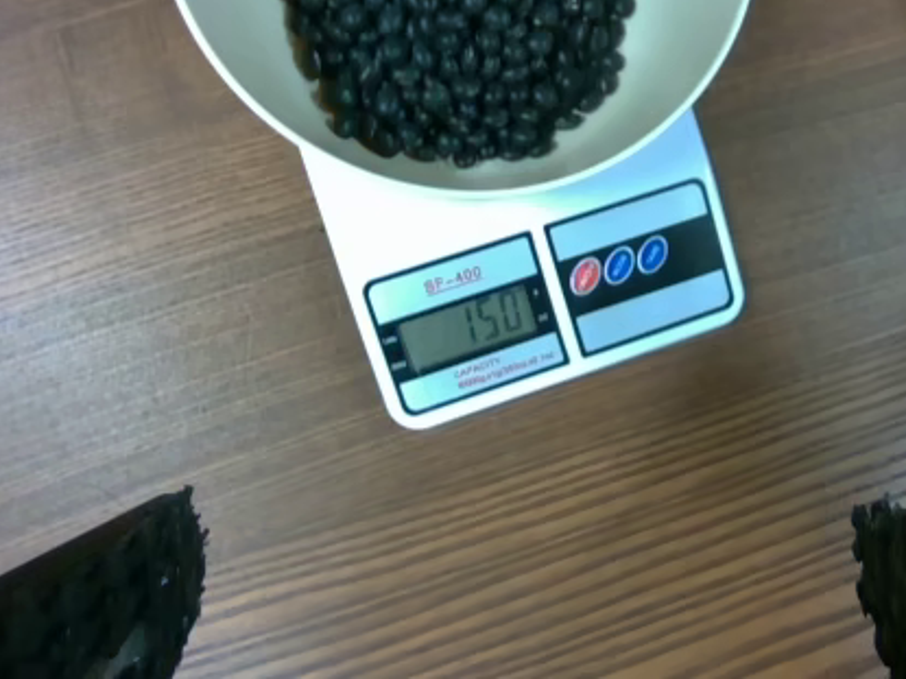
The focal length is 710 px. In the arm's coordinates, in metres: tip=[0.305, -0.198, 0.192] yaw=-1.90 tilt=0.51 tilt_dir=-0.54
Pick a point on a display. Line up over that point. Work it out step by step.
Display: pixel (470, 328)
Going straight down, the gripper lands at: (491, 390)
Error right in the image ~ -0.008 m
Error up in the image ~ 0.025 m
Image right, in the arm's axes = (cos(yaw), sin(yaw)) = (cos(-1.90), sin(-1.90)) = (-0.323, -0.946)
Image up, in the arm's axes = (-sin(yaw), cos(yaw)) = (0.946, -0.323)
Move = error right * image right + error up * image up = -0.008 * (-0.323, -0.946) + 0.025 * (0.946, -0.323) = (0.026, -0.001) m
New position = tip + move = (0.305, -0.198) + (0.026, -0.001) = (0.331, -0.199) m
Distance to move = sqrt(0.026**2 + (-0.001)**2) = 0.026 m
Lined up before the move (within 0.02 m)? 0.026 >= 0.02, so no
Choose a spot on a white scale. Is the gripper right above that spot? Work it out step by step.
White scale: pixel (514, 293)
Going straight down, the gripper lands at: (491, 390)
Error right in the image ~ 0.009 m
Error up in the image ~ 0.039 m
Image right, in the arm's axes = (cos(yaw), sin(yaw)) = (cos(-1.90), sin(-1.90)) = (-0.323, -0.946)
Image up, in the arm's axes = (-sin(yaw), cos(yaw)) = (0.946, -0.323)
Move = error right * image right + error up * image up = 0.009 * (-0.323, -0.946) + 0.039 * (0.946, -0.323) = (0.034, -0.021) m
New position = tip + move = (0.305, -0.198) + (0.034, -0.021) = (0.339, -0.219) m
Distance to move = sqrt(0.034**2 + (-0.021)**2) = 0.040 m
Lined up (within 0.02 m)? 0.040 >= 0.02, so no
